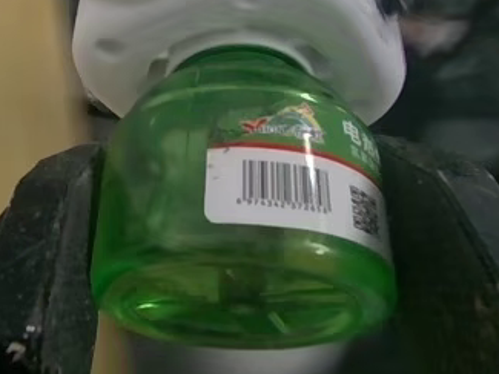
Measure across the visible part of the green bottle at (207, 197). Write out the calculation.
Physical span ≈ 3.6 cm
Endpoints: (100, 197), (381, 197)
Span in the image = 381 - 100 = 281 px
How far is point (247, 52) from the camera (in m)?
0.09
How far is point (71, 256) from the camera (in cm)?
7.0
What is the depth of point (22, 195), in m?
0.07
